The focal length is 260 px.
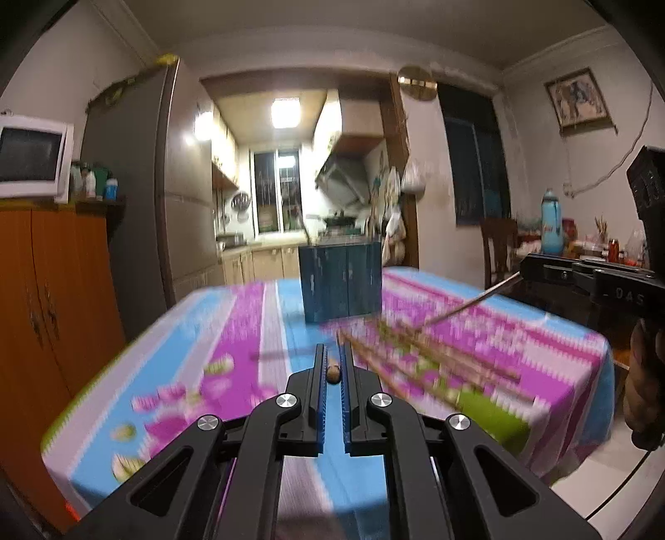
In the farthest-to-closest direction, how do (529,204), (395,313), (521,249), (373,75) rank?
(529,204)
(373,75)
(521,249)
(395,313)

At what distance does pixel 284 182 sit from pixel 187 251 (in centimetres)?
302.0

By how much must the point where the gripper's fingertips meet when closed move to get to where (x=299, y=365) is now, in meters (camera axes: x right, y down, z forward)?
(-0.039, 0.068, 0.176)

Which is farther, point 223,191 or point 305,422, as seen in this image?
point 223,191

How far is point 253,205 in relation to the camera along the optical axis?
355.0 centimetres

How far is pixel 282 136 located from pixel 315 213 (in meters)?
1.27

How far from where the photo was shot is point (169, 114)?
0.72 metres

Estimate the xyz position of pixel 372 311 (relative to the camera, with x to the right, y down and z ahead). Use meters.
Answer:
(0.074, 0.052, 0.459)

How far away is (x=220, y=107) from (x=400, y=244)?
227.7 cm

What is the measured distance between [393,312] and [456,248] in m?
1.59

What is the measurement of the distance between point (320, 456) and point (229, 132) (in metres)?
3.39

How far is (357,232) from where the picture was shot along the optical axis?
2480 millimetres

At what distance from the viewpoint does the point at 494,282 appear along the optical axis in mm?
1836

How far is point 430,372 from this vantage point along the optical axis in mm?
265

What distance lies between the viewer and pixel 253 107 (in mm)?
2214

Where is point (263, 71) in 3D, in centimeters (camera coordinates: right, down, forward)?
(-47.7, -149.1, 130.2)

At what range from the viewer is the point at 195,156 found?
1031 mm

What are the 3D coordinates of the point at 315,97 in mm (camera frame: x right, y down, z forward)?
(-168, -1940, 2173)

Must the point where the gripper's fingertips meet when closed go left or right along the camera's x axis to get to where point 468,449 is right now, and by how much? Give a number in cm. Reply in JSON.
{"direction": "right", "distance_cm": 3.9}

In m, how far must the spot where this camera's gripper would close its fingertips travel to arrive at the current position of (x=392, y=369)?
0.18

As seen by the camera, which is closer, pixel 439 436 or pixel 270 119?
pixel 439 436

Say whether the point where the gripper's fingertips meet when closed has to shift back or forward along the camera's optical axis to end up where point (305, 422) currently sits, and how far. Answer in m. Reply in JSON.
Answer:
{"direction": "back", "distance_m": 0.056}

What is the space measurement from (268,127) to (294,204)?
128.7cm

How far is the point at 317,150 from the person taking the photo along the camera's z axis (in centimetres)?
290.9

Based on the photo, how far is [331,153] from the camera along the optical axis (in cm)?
225.4

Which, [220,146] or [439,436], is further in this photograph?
[220,146]

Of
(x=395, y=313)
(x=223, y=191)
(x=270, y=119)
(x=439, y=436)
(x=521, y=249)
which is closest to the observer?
(x=439, y=436)
